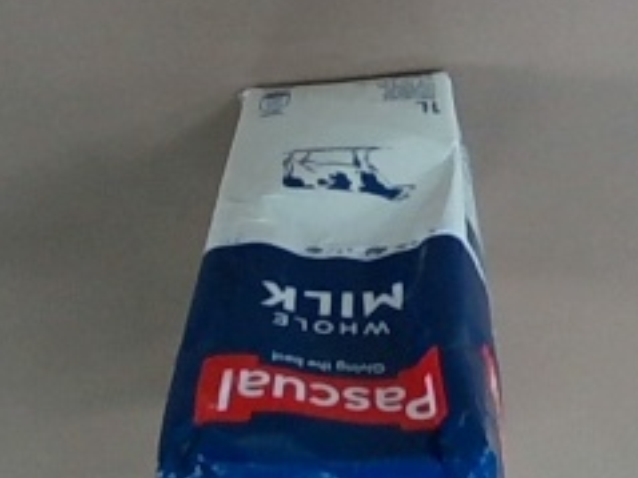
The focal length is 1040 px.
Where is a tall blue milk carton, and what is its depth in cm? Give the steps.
Position in the image: (329, 433)
Endpoints: (162, 432), (496, 397)
Apparent size = √((496 − 162)² + (432 − 397)²) = 336 px
True size ≈ 7.3 cm
Depth = focal length × true size ÷ apparent size = 1040 × 7.3 ÷ 336 = 22.6 cm
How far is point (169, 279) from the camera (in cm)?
40.7
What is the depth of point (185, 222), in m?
0.40
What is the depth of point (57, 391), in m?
0.43
